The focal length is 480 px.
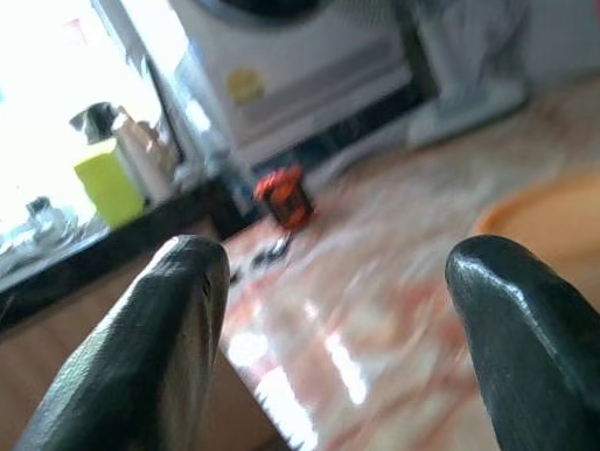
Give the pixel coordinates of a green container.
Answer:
(112, 181)

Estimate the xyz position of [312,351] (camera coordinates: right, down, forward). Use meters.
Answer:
(0.011, 0.111, 0.414)

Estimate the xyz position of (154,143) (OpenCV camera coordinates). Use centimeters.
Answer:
(-40.5, -22.9, 132.1)

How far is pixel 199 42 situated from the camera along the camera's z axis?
3.689 ft

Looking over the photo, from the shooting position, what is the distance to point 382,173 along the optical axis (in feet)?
2.98

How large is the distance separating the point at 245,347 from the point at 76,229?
1177mm

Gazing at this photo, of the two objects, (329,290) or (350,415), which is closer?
(350,415)

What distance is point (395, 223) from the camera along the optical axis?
0.62 meters

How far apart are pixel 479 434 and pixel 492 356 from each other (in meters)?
0.20

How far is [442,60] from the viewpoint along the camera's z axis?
0.99 metres

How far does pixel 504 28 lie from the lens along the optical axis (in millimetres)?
1080

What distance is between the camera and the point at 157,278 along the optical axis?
0.08 m

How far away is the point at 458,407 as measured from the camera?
27.8 centimetres

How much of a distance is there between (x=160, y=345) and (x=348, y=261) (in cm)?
51.9

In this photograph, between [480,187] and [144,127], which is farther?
[144,127]

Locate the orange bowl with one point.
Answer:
[585,227]

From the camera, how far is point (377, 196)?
0.78m

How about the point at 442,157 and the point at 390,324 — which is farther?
the point at 442,157

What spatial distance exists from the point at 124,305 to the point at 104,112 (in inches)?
59.52
